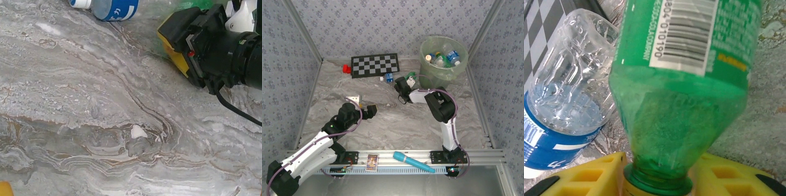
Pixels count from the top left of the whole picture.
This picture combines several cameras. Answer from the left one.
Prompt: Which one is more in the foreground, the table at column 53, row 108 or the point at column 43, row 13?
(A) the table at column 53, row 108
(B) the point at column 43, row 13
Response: (A) the table at column 53, row 108

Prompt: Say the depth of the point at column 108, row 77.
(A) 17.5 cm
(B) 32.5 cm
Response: (B) 32.5 cm

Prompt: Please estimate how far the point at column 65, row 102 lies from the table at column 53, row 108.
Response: 1.6 cm

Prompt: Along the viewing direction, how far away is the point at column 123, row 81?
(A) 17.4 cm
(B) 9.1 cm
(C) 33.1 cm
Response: (C) 33.1 cm

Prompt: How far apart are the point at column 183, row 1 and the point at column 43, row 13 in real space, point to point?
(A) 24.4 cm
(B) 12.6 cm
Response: (A) 24.4 cm

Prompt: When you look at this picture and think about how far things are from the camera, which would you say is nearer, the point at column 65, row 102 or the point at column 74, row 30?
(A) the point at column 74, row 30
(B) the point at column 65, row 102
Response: (B) the point at column 65, row 102

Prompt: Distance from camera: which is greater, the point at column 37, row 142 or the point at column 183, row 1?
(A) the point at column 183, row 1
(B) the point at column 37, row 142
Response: (A) the point at column 183, row 1

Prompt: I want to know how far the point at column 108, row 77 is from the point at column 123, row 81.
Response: 2.1 cm

